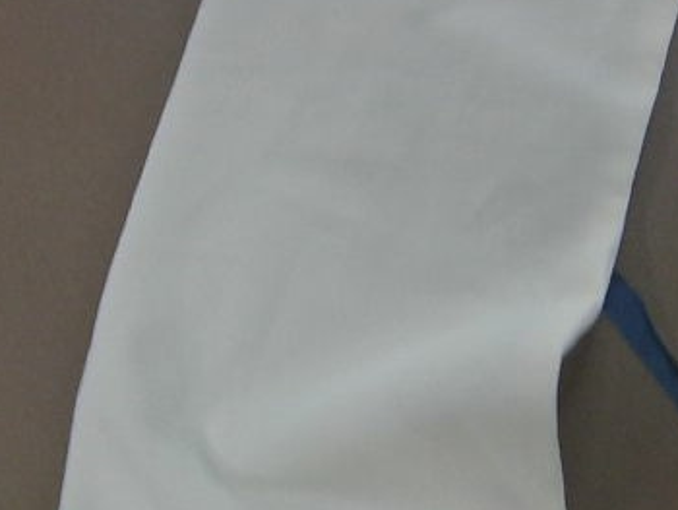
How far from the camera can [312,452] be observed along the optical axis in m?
0.22

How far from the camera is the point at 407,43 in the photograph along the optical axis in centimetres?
25.2

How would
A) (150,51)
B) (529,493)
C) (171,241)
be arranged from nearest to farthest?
(529,493) → (171,241) → (150,51)

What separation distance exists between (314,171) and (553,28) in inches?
3.13

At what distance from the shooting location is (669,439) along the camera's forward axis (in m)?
0.22

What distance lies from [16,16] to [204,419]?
13.8 cm

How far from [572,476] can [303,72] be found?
0.13 metres

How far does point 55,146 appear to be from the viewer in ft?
0.84

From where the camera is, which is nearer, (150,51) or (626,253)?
(626,253)

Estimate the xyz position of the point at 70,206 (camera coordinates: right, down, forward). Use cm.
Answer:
(-7.4, -1.4, 25.2)

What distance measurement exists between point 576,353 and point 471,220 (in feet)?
0.14

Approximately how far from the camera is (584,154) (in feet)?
0.78

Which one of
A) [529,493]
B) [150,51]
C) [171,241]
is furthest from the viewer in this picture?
[150,51]

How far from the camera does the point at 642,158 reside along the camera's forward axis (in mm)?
240

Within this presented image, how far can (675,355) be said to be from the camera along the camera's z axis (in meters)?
0.22

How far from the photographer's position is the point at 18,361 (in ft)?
0.79

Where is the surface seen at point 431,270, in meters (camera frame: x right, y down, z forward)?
(0.024, 0.004, 0.232)

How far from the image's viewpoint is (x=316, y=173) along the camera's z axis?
0.24 metres

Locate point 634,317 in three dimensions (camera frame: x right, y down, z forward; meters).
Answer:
(0.075, 0.016, 0.228)

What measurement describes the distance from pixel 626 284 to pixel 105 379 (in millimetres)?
135

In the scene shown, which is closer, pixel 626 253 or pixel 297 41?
pixel 626 253

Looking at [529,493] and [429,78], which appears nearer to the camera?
[529,493]
